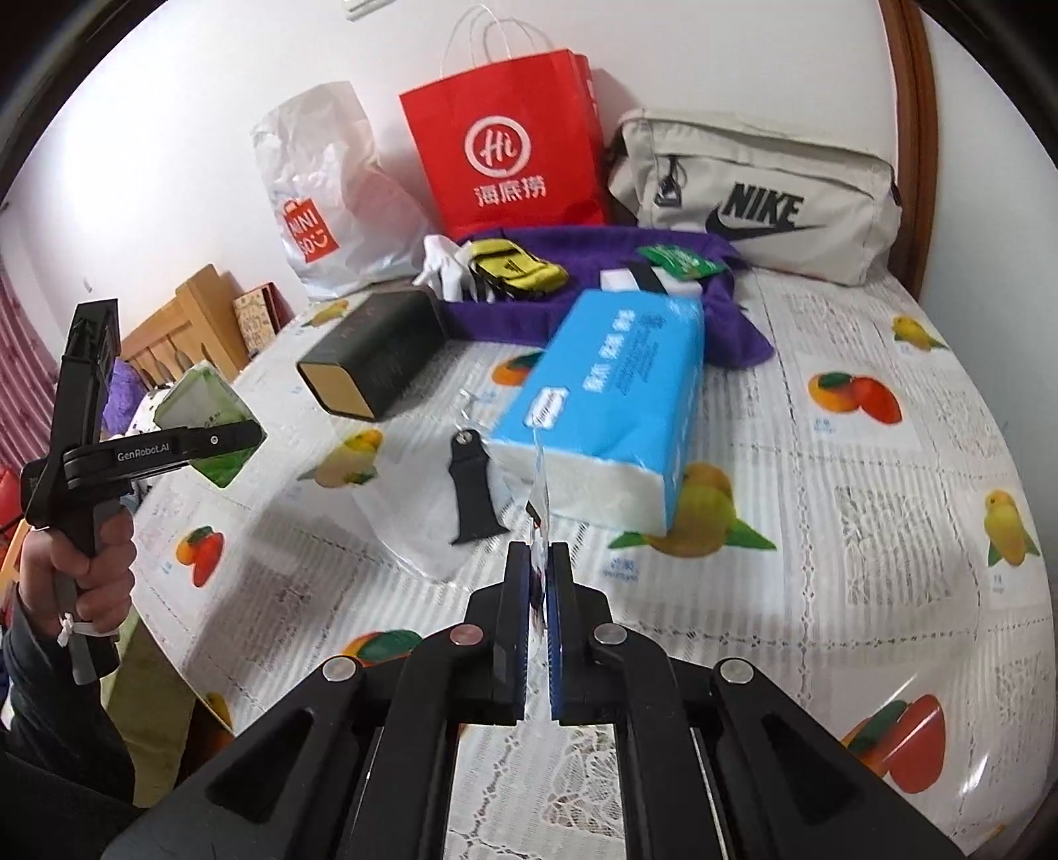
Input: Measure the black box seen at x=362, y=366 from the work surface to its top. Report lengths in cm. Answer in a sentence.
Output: It's 6.3 centimetres tall.
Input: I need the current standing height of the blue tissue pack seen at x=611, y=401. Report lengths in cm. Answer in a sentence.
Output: I'd say 6.0 centimetres.
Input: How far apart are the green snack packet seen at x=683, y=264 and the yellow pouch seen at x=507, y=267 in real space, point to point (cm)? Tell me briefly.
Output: Looks like 18.1 centimetres.
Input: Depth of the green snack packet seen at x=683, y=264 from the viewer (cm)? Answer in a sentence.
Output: It's about 33.4 centimetres away.
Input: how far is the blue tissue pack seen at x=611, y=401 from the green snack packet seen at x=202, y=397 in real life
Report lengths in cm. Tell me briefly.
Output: Best guess: 24.4 centimetres.
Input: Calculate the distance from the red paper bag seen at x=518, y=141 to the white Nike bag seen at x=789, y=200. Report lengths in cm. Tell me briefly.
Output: 32.4 centimetres
